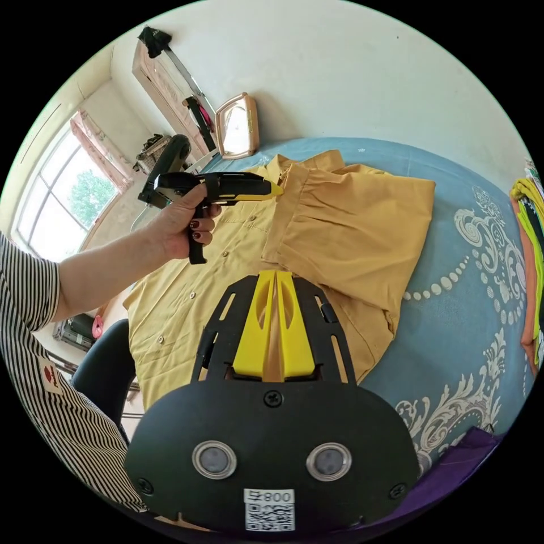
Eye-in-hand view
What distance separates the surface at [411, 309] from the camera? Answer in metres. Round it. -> Approx. 0.17 m.
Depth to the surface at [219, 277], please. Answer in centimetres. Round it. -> Approx. 32 cm.
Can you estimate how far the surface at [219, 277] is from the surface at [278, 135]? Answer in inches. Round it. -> Approx. 37 in.
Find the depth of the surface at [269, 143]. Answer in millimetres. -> Approx. 776 mm.
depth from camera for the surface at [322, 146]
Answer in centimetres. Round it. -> Approx. 50 cm.
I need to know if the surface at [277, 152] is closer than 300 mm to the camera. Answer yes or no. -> No.
